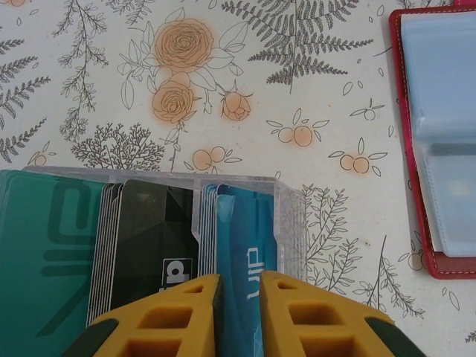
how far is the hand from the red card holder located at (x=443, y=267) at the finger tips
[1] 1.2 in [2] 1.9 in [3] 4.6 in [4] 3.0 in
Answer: [3]
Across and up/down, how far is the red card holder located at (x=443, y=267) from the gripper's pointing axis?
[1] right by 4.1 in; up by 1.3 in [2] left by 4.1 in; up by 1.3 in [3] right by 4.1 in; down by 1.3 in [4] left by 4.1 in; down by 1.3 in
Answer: [3]
